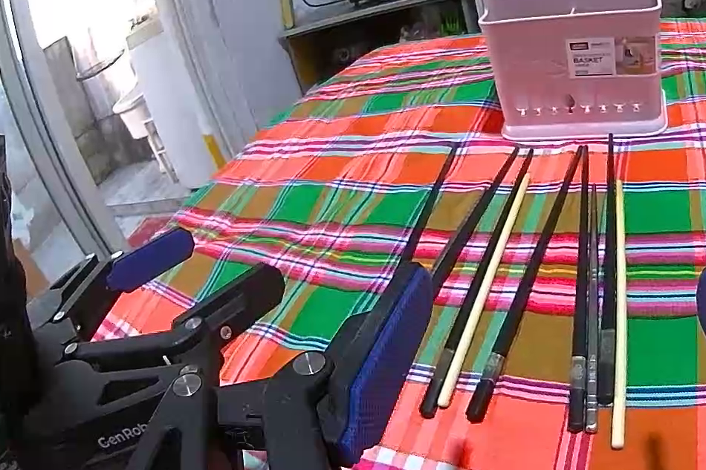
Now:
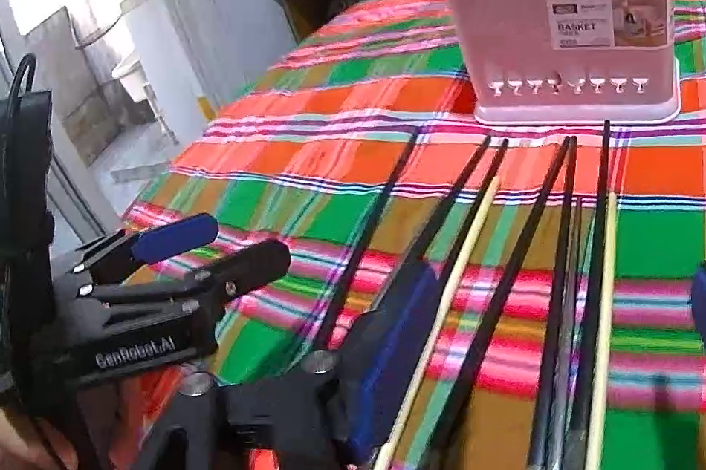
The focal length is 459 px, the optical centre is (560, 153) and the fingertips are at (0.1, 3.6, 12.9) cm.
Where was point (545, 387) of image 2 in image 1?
[580, 308]
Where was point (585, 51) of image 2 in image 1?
[593, 79]
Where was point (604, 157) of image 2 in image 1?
[610, 159]
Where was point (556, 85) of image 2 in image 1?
[571, 107]
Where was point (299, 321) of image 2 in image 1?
[368, 282]
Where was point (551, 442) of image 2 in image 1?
[588, 343]
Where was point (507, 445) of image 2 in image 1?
[554, 348]
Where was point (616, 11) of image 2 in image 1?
[617, 47]
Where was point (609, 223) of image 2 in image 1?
[618, 201]
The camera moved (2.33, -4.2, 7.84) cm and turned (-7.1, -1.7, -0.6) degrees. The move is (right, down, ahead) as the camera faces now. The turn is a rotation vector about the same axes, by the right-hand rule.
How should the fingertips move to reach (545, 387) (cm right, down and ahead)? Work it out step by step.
Match in image 1: (580, 308)
Lens distortion: too large to triangulate
Depth by eye ≈ 16.9 cm
Right of the camera ≈ -0.6 cm
Down from the camera ≈ 9.5 cm
Offset = (right, down, depth) - fingertips = (-0.6, 9.5, 16.9) - (0.1, 3.6, 12.9) = (-0.7, 5.9, 4.0) cm
Between the fingers? no
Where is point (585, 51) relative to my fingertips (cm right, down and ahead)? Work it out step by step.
Match in image 1: (593, 79)
Lens distortion: small
With the camera's turn undone = (593, 79) rotated by (7.1, 1.7, 0.6) degrees = (609, 19)
Shift in y = 19 - 51 = -32 px
Pixels from centre = 19 - 153 = -134 px
Depth = (focal length * move down - pixels from centre * move ahead) / shift = (459 * (-4.2) - (-134) * 7.84) / (-32) = (-1927.8 - (-1050.56)) / (-32) = -877.24 / (-32) = 27.4 cm
Right of the camera = (x - centre x) * depth / focal length = (585 - 560) * 27.4 / 459 = 1.5 cm
Down from the camera = (y - centre y) * depth / focal length = (51 - 153) * 27.4 / 459 = -6.1 cm
Offset = (right, down, depth) - fingertips = (1.5, -6.1, 27.4) - (0.1, 3.6, 12.9) = (1.4, -9.7, 14.5) cm
Between the fingers? no
